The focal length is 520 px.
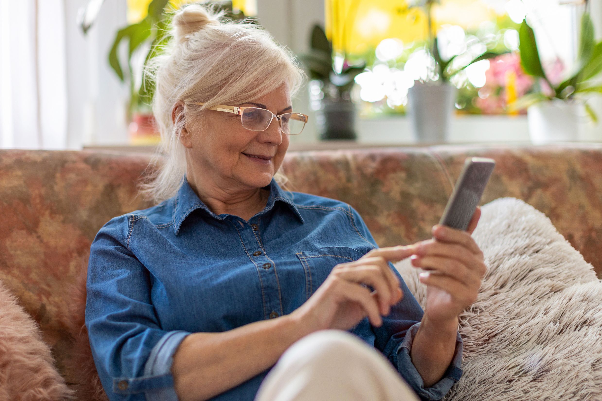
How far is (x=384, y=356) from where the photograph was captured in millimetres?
1029

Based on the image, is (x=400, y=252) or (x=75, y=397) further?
(x=75, y=397)

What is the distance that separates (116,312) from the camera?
88 cm

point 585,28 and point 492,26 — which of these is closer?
point 585,28

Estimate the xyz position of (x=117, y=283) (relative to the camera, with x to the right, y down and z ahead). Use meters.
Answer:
(-0.33, 0.15, 0.92)

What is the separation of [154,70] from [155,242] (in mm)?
567

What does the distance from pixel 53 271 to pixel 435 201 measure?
39.8 inches

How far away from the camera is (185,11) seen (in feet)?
3.88

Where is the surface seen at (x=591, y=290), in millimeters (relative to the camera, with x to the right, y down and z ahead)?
(586, 181, 1058)

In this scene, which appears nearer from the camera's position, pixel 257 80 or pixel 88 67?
pixel 257 80

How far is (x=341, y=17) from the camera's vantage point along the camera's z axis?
2435mm

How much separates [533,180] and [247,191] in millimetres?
876

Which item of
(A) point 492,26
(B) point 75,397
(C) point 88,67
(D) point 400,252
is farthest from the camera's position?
(A) point 492,26

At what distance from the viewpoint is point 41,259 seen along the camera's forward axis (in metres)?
1.16

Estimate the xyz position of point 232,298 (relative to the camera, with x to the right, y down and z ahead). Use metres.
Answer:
(-0.12, 0.18, 0.94)

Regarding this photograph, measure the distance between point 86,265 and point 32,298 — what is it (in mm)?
147

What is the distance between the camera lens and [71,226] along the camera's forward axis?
3.97 ft

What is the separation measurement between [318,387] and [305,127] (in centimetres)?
182

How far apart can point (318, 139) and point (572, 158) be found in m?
0.98

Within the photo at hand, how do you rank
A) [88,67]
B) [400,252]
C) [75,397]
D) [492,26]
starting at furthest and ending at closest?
[492,26] > [88,67] > [75,397] > [400,252]

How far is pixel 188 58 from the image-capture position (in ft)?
3.68

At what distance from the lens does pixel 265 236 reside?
1078mm

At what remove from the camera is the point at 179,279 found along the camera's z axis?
0.94 m
